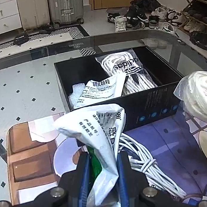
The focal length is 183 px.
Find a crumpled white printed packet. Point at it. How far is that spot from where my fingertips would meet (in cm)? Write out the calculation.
Where the fingertips would meet: at (104, 157), depth ≈ 13.1 cm
Crumpled white printed packet: at (98, 132), depth ≈ 10.8 cm
Ahead = object depth - fingertip depth = 10.8 - 13.1 = -2.3 cm
Right of the fingertips ≈ -0.4 cm
Down from the fingertips ≈ -2.1 cm
Straight-line distance = √(ahead² + right² + down²) = √((-2.3)² + (-0.4)² + (-2.1)²) = 3.1 cm
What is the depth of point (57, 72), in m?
0.262
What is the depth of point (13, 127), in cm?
28.0
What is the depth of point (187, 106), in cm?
13.4
